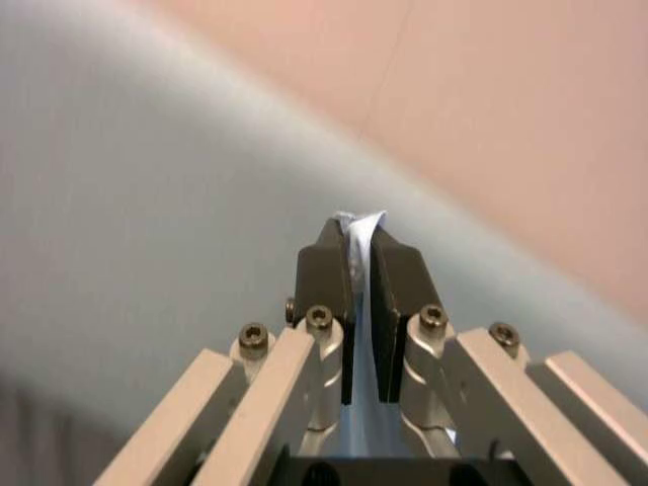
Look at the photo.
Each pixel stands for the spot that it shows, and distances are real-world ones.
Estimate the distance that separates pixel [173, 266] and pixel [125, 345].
about 11.7 cm

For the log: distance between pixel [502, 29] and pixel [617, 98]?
about 16.9 cm

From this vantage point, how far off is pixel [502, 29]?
about 39.9 cm

